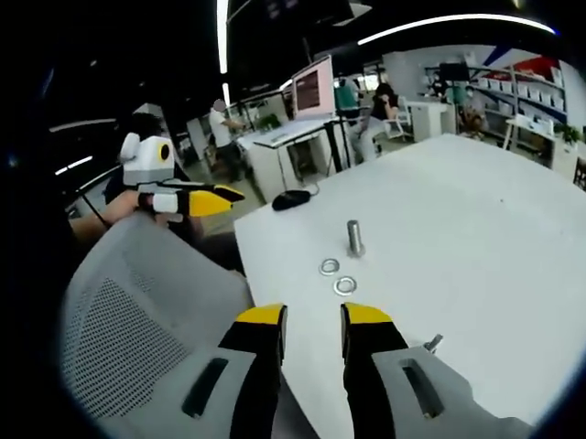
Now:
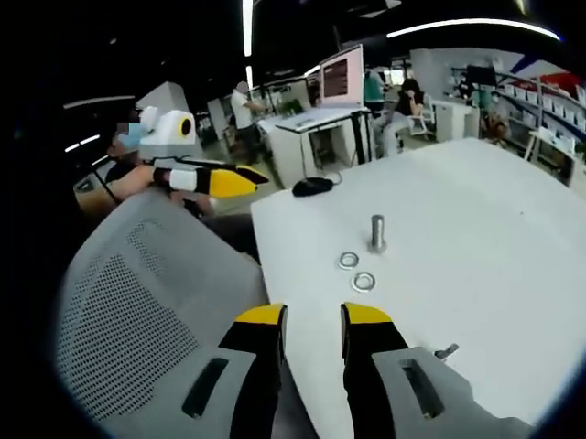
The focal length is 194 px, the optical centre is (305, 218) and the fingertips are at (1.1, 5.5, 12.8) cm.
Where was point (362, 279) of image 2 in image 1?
[344, 283]
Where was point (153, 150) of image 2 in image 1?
[137, 175]
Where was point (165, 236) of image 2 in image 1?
[153, 256]
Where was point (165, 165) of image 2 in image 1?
[148, 190]
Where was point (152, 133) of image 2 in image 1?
[134, 160]
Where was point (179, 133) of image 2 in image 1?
[159, 159]
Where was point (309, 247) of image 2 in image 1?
[291, 257]
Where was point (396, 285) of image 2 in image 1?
[377, 287]
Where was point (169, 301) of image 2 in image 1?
[162, 318]
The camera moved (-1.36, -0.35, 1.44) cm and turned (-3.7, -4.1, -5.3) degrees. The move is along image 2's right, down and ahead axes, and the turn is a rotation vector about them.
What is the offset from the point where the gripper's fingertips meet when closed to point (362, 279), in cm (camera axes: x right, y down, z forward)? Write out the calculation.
In image 1: (344, 283)
Lens distortion: too large to triangulate
Estimated depth ≈ 27.6 cm
Right of the camera ≈ 8.6 cm
Down from the camera ≈ 9.2 cm
Offset = (right, down, depth) - fingertips = (8.6, 9.2, 27.6) - (1.1, 5.5, 12.8) = (7.5, 3.7, 14.8) cm
Between the fingers? no
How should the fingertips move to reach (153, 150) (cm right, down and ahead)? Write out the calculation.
In image 1: (137, 175)
Lens distortion: too large to triangulate
Estimated depth ≈ 17.6 cm
Right of the camera ≈ -19.2 cm
Down from the camera ≈ -8.6 cm
Offset = (right, down, depth) - fingertips = (-19.2, -8.6, 17.6) - (1.1, 5.5, 12.8) = (-20.3, -14.1, 4.8) cm
Between the fingers? no
